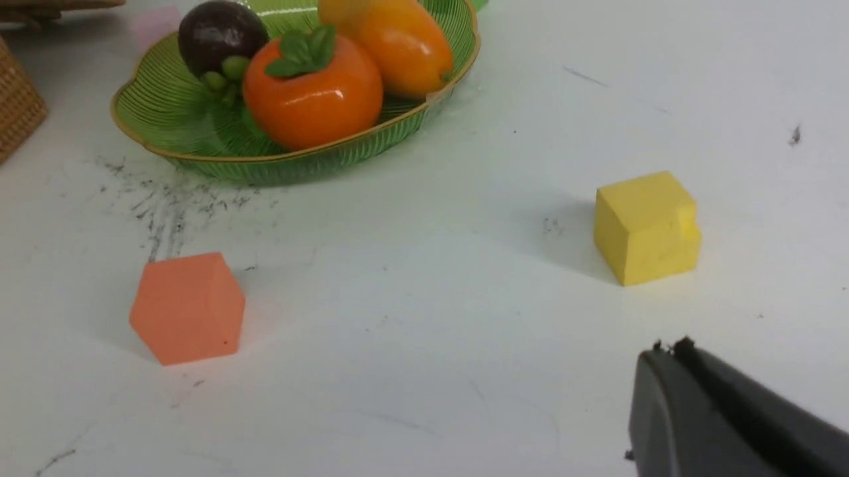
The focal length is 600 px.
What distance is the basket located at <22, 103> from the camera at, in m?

0.451 m

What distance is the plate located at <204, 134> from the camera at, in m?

0.408 m

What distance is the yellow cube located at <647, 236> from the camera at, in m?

0.258 m

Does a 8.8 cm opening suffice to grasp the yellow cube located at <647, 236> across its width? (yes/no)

Yes

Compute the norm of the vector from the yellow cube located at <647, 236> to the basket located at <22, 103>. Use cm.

45.6 cm

